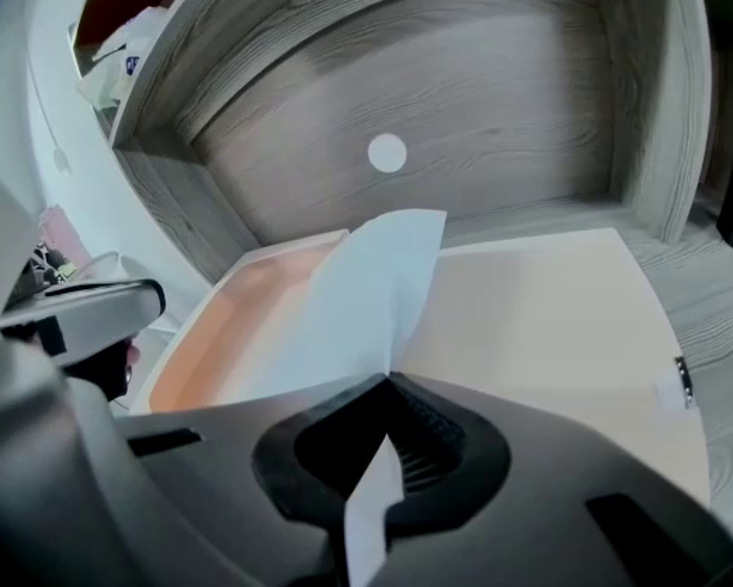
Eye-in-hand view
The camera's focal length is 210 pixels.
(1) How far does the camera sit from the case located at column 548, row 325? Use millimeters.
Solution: ~128 mm
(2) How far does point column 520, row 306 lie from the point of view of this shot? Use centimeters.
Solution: ~14.8 cm
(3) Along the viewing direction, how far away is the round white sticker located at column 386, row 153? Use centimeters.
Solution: ~23.1 cm
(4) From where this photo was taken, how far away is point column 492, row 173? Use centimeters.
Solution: ~21.2 cm
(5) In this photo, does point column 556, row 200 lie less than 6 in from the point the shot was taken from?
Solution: no
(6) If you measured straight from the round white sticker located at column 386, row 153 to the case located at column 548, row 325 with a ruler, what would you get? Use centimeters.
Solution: ~25.5 cm
